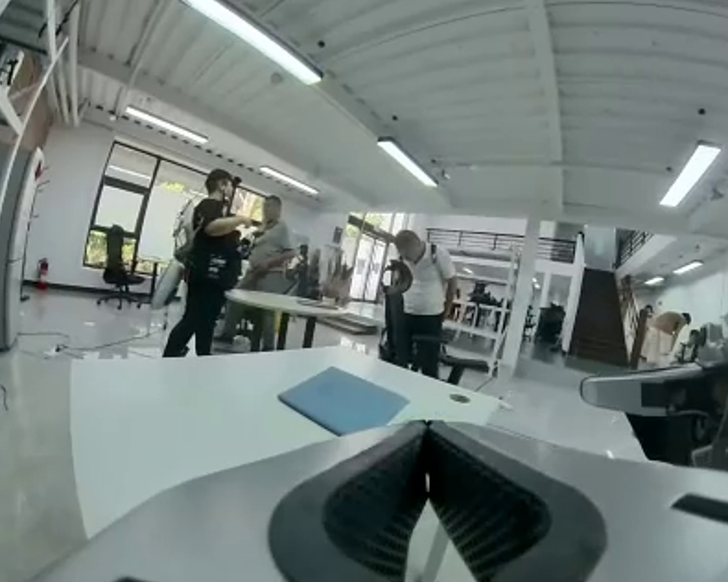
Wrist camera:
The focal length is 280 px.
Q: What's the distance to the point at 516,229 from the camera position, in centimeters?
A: 447.4 centimeters.
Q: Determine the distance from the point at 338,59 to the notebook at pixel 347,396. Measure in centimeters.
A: 273.5 centimeters.
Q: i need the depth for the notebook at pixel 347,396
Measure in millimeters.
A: 523 millimeters.
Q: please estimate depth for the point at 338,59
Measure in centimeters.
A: 207.3 centimeters.
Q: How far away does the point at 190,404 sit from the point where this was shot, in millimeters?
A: 439 millimeters.
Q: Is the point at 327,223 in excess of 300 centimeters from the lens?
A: Yes.
